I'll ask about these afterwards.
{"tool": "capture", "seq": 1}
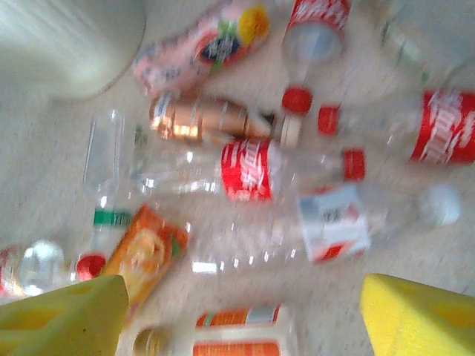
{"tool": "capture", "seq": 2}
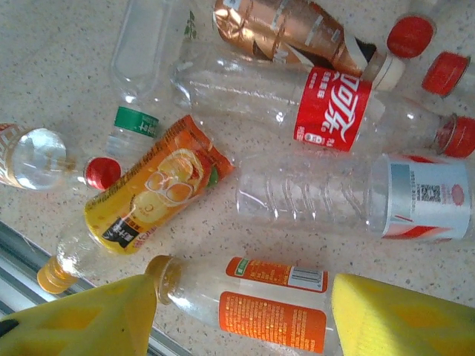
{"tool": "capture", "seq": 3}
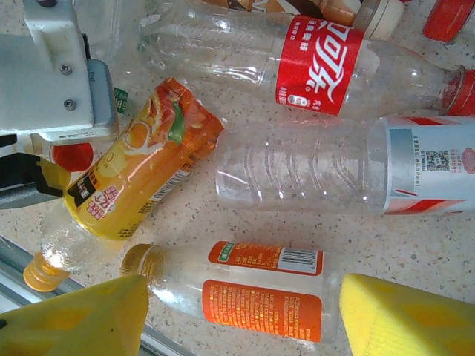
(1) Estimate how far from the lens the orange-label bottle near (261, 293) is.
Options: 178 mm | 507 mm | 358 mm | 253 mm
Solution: 178 mm
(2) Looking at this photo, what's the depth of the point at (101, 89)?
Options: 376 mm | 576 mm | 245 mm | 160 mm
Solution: 160 mm
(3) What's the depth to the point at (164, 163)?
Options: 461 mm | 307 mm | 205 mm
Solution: 205 mm
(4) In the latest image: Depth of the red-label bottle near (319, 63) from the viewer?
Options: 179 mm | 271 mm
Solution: 179 mm
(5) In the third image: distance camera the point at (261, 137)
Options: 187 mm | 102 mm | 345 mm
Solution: 187 mm
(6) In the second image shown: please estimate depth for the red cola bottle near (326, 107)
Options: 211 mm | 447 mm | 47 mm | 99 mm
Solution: 211 mm
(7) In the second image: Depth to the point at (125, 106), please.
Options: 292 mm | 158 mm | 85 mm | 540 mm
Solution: 292 mm
